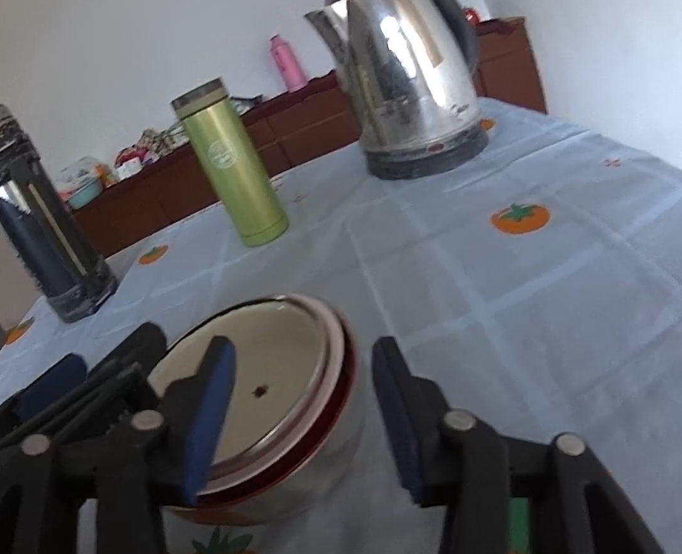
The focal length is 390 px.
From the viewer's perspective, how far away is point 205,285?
393 millimetres

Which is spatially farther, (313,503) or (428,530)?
(313,503)

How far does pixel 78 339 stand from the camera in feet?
1.337

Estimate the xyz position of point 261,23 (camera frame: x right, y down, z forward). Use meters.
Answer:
(-0.445, -1.525, 1.943)

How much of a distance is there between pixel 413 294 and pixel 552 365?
0.368ft

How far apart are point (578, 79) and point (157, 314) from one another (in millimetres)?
2121

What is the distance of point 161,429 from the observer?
7.1 cm

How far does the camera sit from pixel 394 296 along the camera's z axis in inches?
10.63

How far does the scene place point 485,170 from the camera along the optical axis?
1.205 ft

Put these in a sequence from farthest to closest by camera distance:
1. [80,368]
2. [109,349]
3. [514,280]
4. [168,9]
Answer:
[168,9] > [109,349] > [514,280] > [80,368]

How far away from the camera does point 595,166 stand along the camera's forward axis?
29.3cm

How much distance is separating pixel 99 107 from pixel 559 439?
2841mm

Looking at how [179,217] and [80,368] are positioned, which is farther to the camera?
[179,217]

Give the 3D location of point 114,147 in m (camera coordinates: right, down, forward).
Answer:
(-1.545, -0.880, 2.219)

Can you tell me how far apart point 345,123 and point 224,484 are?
2.072 m

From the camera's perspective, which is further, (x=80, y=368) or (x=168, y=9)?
(x=168, y=9)

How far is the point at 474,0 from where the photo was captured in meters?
1.954

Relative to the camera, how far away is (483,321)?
22.0cm

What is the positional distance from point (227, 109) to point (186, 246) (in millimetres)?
227

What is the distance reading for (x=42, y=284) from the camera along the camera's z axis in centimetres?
42.5

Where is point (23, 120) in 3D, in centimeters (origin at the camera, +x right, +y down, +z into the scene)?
(-232.9, -113.3, 197.3)

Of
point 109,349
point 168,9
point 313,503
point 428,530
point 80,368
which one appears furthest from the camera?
point 168,9

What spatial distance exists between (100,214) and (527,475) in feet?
8.388
